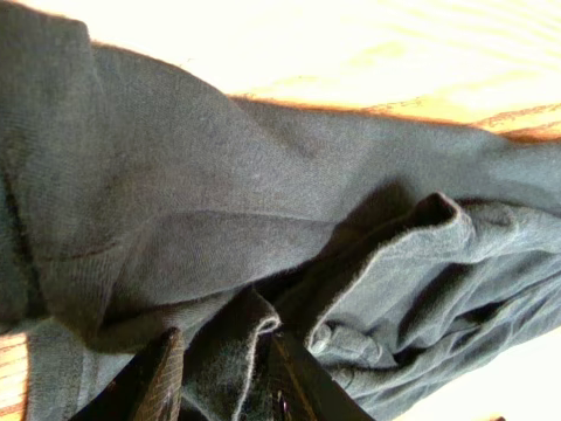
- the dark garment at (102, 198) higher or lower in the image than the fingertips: higher
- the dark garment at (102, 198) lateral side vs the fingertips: left
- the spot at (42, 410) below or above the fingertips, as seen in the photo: below
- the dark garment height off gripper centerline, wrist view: 0.035 m up
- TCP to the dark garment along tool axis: 0.013 m
